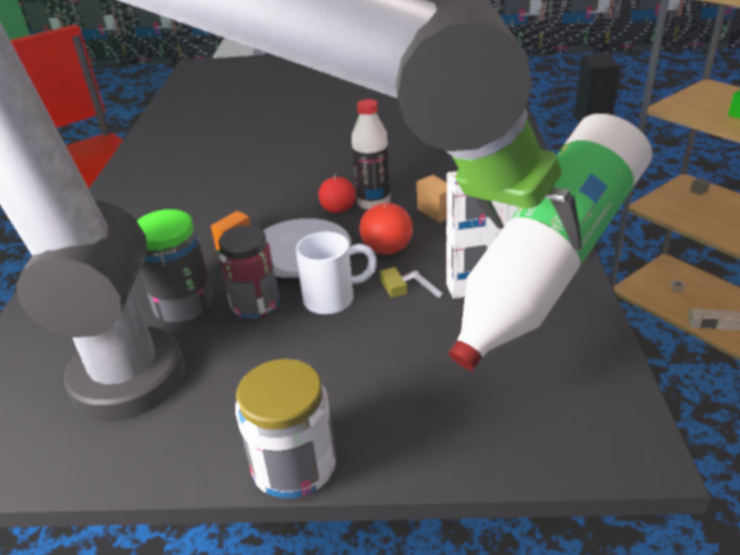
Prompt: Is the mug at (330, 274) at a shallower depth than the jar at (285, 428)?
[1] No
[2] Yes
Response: [1] No

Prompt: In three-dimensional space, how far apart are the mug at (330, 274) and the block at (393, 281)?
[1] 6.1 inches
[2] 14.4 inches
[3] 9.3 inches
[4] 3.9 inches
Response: [4] 3.9 inches

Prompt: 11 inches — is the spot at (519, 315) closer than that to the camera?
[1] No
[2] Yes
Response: [1] No

